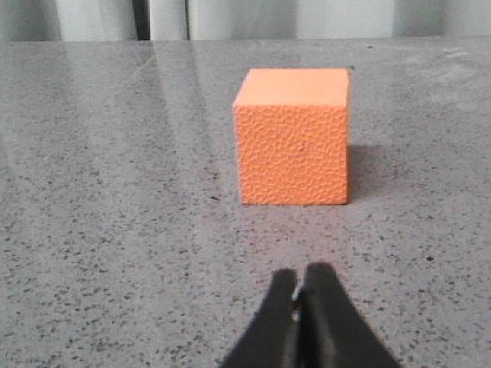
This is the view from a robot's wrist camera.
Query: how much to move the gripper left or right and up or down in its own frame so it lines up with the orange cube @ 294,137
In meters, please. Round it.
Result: 0.01m left, 0.03m down.
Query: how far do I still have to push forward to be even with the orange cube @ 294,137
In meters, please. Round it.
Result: 0.19m.
